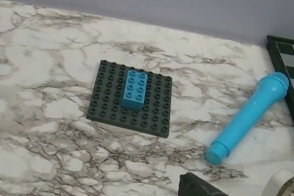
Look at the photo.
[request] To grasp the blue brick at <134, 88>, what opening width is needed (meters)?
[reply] It measures about 0.034 meters.
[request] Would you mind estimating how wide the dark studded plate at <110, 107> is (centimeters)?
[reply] About 12.6 centimeters, judging by the image.
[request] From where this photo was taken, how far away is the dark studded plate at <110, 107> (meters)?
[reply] I'd estimate 0.528 meters.
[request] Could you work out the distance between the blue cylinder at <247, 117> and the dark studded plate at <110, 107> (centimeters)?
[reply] That's roughly 21.5 centimeters.
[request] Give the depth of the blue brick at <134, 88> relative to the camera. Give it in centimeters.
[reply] 53.1 centimeters from the camera.
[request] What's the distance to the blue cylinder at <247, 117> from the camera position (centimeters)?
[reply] That's 53.2 centimeters.
